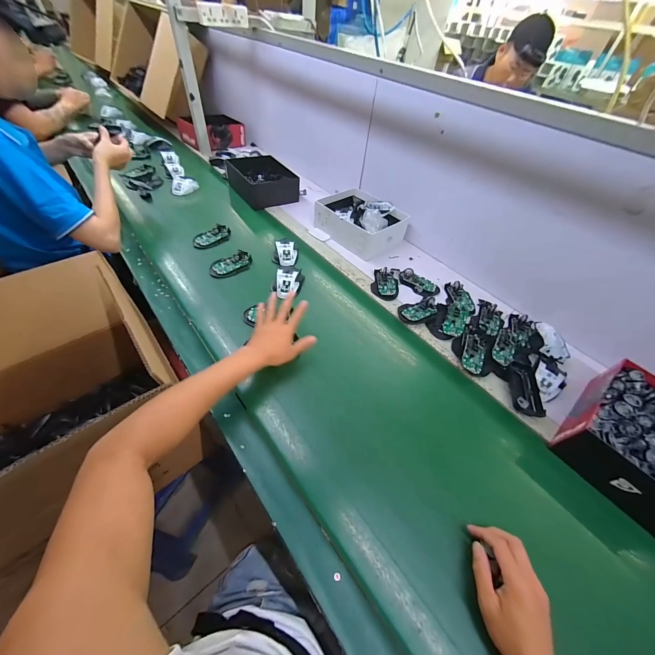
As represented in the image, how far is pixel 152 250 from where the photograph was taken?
0.762 meters

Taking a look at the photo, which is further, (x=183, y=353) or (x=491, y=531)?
(x=183, y=353)

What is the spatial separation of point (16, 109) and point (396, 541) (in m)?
1.950

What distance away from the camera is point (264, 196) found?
0.972 meters

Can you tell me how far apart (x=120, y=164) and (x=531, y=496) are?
1.220 m

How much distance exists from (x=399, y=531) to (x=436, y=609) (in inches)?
4.67

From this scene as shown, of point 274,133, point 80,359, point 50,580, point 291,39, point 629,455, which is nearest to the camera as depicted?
point 50,580

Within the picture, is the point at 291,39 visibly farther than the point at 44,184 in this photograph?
Yes

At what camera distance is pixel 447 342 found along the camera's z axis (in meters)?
0.639

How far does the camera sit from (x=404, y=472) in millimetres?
570

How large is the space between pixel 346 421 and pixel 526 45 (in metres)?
1.655

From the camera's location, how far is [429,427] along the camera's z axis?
55.6 cm

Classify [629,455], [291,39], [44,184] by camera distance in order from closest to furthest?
1. [629,455]
2. [44,184]
3. [291,39]

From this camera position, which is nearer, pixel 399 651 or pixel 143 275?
pixel 399 651

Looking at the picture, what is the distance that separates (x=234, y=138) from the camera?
1287 millimetres

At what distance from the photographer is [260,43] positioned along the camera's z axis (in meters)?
1.085

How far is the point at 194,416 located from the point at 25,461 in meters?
0.199

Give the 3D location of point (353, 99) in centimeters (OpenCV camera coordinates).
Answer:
(10.4, -90.9, 110.9)

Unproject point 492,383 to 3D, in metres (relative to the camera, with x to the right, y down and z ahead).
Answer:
(0.339, 0.116, 0.572)

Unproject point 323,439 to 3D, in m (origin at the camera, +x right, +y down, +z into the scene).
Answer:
(-0.008, 0.263, 0.652)

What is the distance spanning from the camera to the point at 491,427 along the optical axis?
0.521 meters

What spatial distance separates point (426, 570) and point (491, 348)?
0.446 metres

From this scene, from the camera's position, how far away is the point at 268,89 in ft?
3.974
